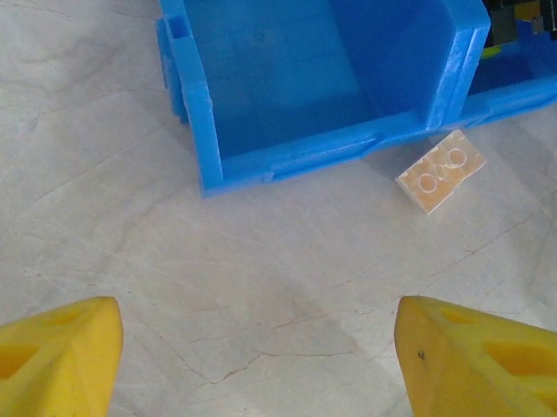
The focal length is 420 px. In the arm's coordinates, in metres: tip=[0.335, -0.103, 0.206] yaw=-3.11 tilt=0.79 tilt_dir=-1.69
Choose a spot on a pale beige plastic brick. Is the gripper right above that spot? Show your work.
Pale beige plastic brick: at (452, 160)
Going straight down, the gripper lands at: (212, 307)
Offset right in the picture ≈ 0.164 m
Offset up in the picture ≈ 0.097 m
Picture right, in the arm's axes = (cos(yaw), sin(yaw)) = (cos(-3.11), sin(-3.11)) = (-1.000, -0.032)
Picture up, in the arm's axes = (-sin(yaw), cos(yaw)) = (0.032, -1.000)
Move = offset right × picture right + offset up × picture up = 0.164 × (-1.000, -0.032) + 0.097 × (0.032, -1.000) = (-0.161, -0.102) m
Goal = tip + move = (0.335, -0.103) + (-0.161, -0.102) = (0.174, -0.205) m
Distance to move = √((-0.161)² + (-0.102)²) = 0.191 m
Lined up (within 0.02 m)? 0.191 ≥ 0.02, so no
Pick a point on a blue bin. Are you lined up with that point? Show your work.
Blue bin: at (323, 26)
Going straight down, the gripper lands at: (212, 307)
Offset right in the picture ≈ 0.082 m
Offset up in the picture ≈ 0.210 m
Picture right, in the arm's axes = (cos(yaw), sin(yaw)) = (cos(-3.11), sin(-3.11)) = (-1.000, -0.032)
Picture up, in the arm's axes = (-sin(yaw), cos(yaw)) = (0.032, -1.000)
Move = offset right × picture right + offset up × picture up = 0.082 × (-1.000, -0.032) + 0.210 × (0.032, -1.000) = (-0.075, -0.213) m
Goal = tip + move = (0.335, -0.103) + (-0.075, -0.213) = (0.260, -0.316) m
Distance to move = √((-0.075)² + (-0.213)²) = 0.226 m
Lined up (within 0.02 m)? 0.226 ≥ 0.02, so no
